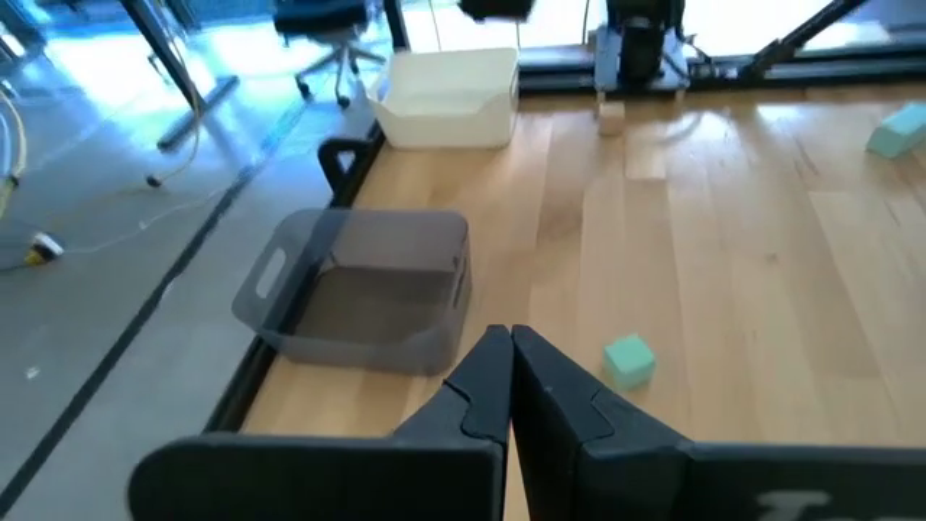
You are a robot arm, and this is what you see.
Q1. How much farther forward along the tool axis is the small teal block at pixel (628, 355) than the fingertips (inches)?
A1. Approx. 9.4 inches.

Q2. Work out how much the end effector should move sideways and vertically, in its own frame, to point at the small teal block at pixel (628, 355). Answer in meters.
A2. Right 0.120 meters, down 0.142 meters.

